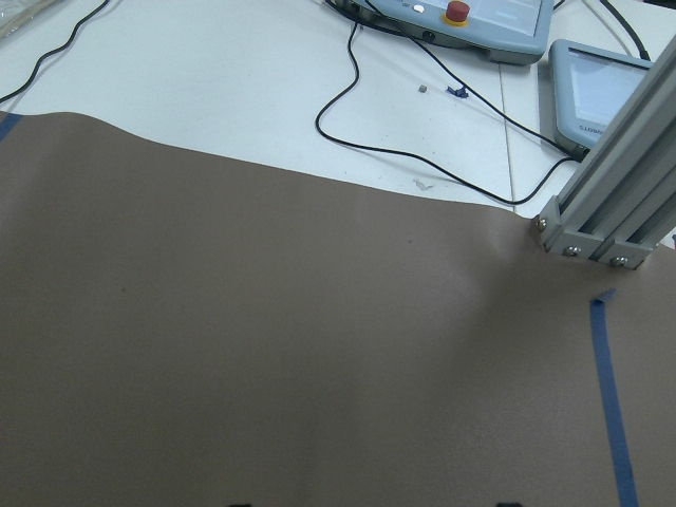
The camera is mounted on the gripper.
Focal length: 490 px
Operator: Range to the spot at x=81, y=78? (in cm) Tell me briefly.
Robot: Along the camera's viewing axis, the spot at x=81, y=78 is 52.7cm out.
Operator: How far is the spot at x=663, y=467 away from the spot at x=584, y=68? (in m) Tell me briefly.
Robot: The distance from the spot at x=663, y=467 to the spot at x=584, y=68 is 0.536m.
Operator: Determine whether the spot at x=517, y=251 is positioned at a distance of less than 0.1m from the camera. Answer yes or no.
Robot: no
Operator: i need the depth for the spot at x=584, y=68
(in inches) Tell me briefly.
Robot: The distance between the lens and the spot at x=584, y=68 is 24.9in.
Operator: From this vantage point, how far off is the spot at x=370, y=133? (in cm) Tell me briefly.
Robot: The camera is separated from the spot at x=370, y=133 by 54.2cm.
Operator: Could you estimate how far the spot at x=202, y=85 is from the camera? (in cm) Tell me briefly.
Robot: Seen from the camera, the spot at x=202, y=85 lies at a depth of 54.9cm.
